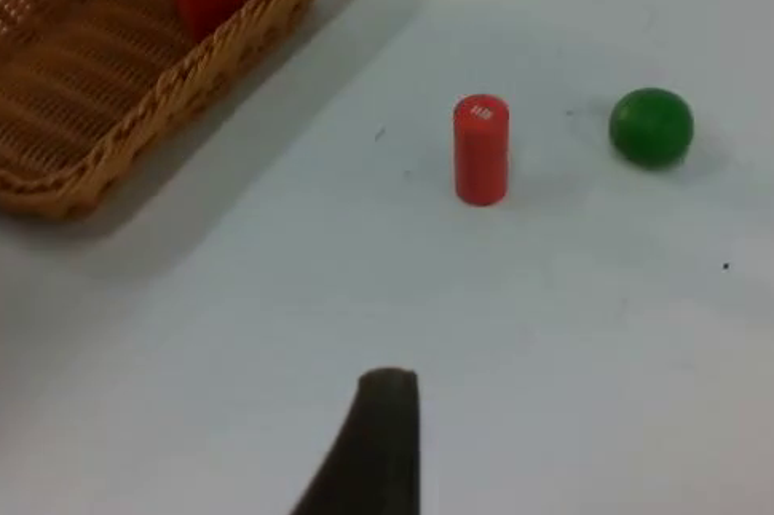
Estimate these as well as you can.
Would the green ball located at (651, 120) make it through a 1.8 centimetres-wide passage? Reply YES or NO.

NO

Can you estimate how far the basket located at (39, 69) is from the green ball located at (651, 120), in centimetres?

about 37.6 centimetres

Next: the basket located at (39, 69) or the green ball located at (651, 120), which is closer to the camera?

the green ball

